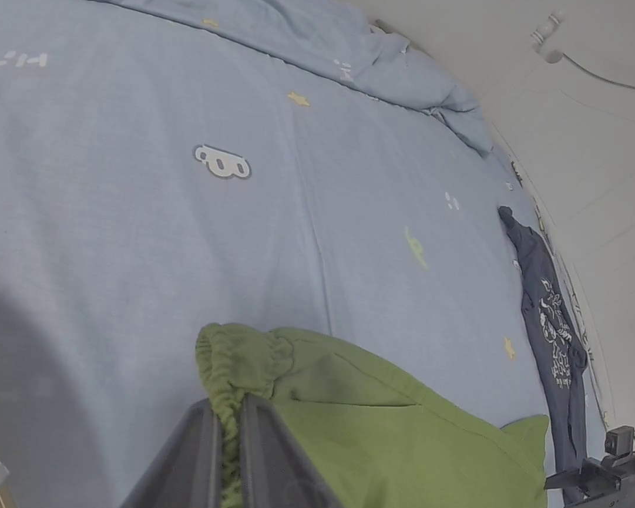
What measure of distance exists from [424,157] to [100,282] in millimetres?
539

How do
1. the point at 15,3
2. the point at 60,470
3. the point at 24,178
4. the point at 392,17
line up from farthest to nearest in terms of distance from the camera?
the point at 392,17 > the point at 15,3 > the point at 24,178 > the point at 60,470

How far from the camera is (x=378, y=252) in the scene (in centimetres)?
31.2

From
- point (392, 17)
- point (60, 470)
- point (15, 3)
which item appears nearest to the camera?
point (60, 470)

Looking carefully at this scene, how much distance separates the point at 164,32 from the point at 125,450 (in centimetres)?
44.0

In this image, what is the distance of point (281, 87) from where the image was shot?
0.372 m

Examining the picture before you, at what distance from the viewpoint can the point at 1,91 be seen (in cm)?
13.9

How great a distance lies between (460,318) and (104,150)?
400 millimetres

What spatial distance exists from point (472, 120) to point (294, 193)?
75.8 cm

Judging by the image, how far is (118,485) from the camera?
0.104 metres

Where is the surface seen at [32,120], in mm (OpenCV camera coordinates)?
(-207, -104, 150)

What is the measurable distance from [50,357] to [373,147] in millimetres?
433

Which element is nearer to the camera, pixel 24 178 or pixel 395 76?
pixel 24 178

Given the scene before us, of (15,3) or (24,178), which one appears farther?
(15,3)

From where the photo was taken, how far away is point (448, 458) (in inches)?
8.52

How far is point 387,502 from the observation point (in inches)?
6.72

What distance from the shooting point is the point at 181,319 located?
0.164 m

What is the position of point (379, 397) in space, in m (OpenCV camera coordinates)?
(0.044, 0.092, 0.194)

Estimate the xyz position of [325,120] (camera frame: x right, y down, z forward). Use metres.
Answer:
(0.017, -0.174, 0.388)

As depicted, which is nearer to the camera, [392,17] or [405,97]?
[405,97]

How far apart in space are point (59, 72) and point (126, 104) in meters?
0.078

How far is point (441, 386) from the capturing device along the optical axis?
28.2cm

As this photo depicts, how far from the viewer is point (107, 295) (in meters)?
0.142
